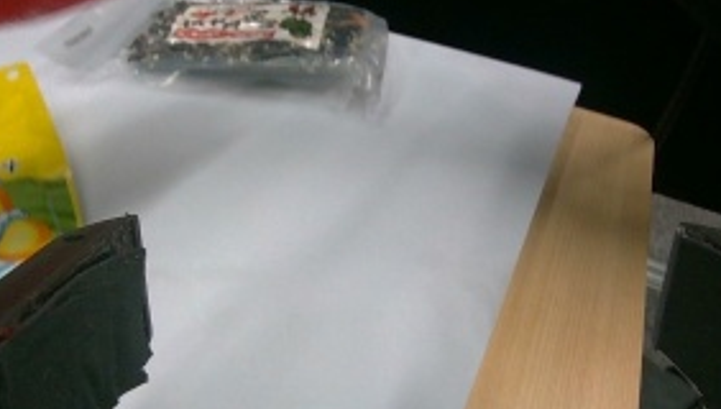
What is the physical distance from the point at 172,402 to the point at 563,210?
27.4 centimetres

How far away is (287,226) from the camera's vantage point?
0.298 metres

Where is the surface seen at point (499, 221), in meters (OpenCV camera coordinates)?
(0.082, 0.010, 0.327)

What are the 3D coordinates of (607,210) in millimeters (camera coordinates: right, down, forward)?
(168, 5, 380)

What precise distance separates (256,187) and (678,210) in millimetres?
1285

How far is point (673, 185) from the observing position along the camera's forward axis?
127.1cm

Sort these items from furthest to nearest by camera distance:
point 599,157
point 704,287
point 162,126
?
1. point 599,157
2. point 162,126
3. point 704,287

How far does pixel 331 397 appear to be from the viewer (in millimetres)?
220

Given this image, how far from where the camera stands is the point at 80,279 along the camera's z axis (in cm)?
7.0

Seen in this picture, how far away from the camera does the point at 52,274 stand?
0.069 m

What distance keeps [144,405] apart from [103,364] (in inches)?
5.88

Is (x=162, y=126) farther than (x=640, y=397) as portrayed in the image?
Yes

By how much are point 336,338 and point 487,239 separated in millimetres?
114

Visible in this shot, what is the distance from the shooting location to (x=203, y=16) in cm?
45.3

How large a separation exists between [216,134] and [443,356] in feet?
0.682

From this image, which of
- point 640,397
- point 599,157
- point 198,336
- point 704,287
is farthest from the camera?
point 599,157

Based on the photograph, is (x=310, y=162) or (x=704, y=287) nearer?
(x=704, y=287)

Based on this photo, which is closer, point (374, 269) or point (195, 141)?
point (374, 269)

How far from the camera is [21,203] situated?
0.848ft

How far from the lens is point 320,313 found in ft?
0.834

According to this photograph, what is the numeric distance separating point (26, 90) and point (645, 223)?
15.81 inches

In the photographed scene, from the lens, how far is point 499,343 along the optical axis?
0.279 m

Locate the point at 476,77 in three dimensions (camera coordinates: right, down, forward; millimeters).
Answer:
(99, -107, 478)
